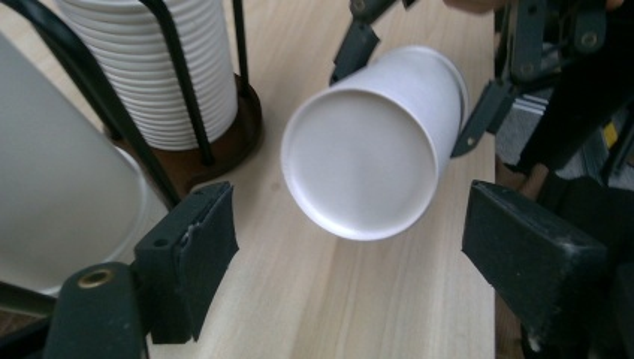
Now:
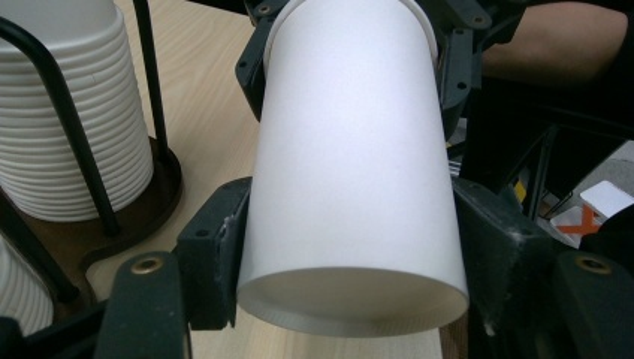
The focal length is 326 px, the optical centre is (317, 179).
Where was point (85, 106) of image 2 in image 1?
[190, 51]
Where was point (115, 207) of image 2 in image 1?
[210, 139]
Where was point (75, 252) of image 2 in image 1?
[182, 176]
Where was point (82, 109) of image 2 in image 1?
[187, 53]
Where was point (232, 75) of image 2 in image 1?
[305, 5]
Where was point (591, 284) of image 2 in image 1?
on the gripper
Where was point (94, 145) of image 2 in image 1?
[196, 85]
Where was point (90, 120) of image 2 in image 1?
[193, 63]
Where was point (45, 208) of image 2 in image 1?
[157, 138]
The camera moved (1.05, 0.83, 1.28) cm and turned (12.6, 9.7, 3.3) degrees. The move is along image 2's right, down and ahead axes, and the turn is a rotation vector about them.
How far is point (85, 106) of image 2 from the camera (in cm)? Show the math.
In image 1: (190, 51)
Lens distortion: small
Without the rotation = (190, 51) rotated by (-12.6, -9.7, -3.3) degrees = (126, 130)
Disparity in x = 126 − 85 = 41 px
Pixels from centre = 126 − 317 = -191 px
Depth = (focal length × move right − pixels from centre × move ahead) / disparity = (326 × 1.05 − (-191) × 1.28) / 41 = (342.3 − (-244.48)) / 41 = 586.78 / 41 = 14.3 cm
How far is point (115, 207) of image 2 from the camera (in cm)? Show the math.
In image 1: (210, 139)
Lens distortion: small
Without the rotation = (210, 139) rotated by (-12.6, -9.7, -3.3) degrees = (144, 219)
Disparity in x = 144 − 115 = 29 px
Pixels from centre = 144 − 317 = -173 px
Depth = (focal length × move right − pixels from centre × move ahead) / disparity = (326 × 1.05 − (-173) × 1.28) / 29 = (342.3 − (-221.44)) / 29 = 563.74 / 29 = 19.4 cm
